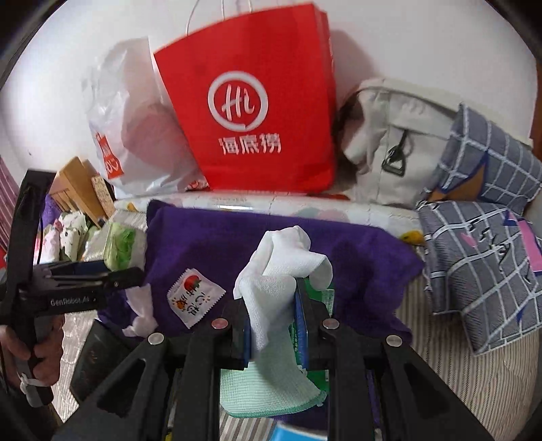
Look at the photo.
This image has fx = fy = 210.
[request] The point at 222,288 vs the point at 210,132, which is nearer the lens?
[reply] the point at 222,288
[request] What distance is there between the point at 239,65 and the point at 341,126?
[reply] roughly 17.1 centimeters
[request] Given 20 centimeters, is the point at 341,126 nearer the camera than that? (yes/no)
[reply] no
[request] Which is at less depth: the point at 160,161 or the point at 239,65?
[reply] the point at 239,65
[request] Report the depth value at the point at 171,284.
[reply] roughly 24.8 centimeters
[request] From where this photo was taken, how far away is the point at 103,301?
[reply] roughly 11.0 centimeters
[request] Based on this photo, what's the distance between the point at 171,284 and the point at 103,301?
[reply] roughly 13.9 centimeters
